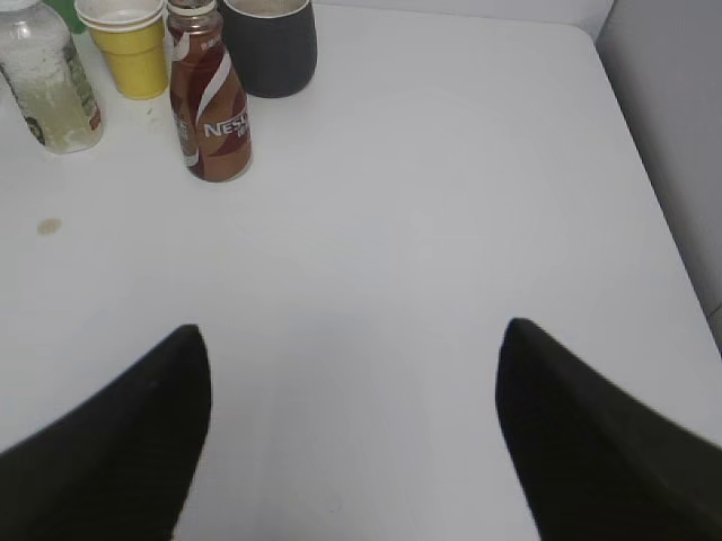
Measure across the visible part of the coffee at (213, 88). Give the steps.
Actual size ≈ 5.2 cm
Edges: (169, 94), (242, 85)
Apparent size = √((242 - 169)² + (94 - 85)²) = 74 px
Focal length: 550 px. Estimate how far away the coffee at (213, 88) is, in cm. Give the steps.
Depth = focal length · actual size / apparent size = 550 · 5.2 / 74 = 38.6 cm
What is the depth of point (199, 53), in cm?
37.4
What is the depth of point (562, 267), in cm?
43.3
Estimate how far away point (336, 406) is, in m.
0.35
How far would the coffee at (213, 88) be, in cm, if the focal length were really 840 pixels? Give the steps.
Depth = focal length · actual size / apparent size = 840 · 5.2 / 74 = 59.0 cm
